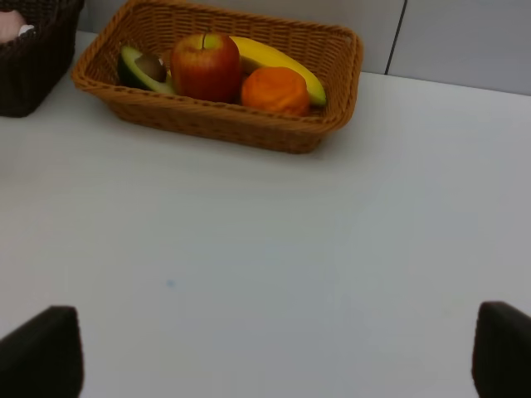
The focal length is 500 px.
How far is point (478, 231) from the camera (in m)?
0.50
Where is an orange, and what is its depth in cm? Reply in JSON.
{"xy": [271, 89], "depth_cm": 52.6}
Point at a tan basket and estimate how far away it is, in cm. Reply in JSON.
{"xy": [150, 25], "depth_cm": 63.1}
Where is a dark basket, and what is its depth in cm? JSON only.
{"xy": [36, 60], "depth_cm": 53.9}
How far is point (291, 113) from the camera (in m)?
0.53
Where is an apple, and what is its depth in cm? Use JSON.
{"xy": [205, 66], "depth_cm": 52.5}
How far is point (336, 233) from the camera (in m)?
0.49
